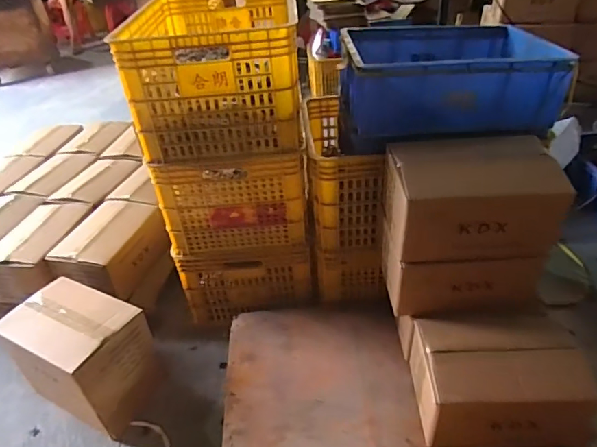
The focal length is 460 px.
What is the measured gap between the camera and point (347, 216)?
3.905 ft

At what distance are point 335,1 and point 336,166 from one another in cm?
169.5

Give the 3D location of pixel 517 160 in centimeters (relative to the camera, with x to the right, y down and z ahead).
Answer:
(46.0, -13.4, 96.6)

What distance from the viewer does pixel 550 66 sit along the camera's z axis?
0.958 metres

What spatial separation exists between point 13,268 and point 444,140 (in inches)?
50.79

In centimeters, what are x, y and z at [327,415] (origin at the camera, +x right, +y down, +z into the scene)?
(6.6, 44.4, 106.8)

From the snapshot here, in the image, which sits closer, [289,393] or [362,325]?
[289,393]

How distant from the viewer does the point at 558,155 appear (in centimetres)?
184.9

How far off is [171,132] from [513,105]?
2.547 feet

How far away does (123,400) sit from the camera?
49.05 inches

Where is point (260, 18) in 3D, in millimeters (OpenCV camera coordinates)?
(-120, -641, 1423)

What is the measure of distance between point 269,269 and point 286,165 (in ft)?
1.167

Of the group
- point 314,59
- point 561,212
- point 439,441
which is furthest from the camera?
point 314,59

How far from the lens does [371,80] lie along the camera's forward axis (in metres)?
0.974

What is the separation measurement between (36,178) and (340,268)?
50.09 inches

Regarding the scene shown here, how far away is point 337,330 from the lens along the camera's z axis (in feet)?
4.279

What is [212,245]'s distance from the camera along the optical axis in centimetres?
130.2

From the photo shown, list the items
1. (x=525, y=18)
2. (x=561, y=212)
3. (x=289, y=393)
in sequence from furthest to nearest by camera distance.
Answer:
(x=525, y=18) > (x=289, y=393) > (x=561, y=212)

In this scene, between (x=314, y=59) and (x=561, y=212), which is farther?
(x=314, y=59)

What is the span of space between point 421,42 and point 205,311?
1.005 m

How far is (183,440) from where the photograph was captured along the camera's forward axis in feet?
3.917

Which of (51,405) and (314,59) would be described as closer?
(51,405)

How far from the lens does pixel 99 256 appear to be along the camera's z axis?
1.378 meters
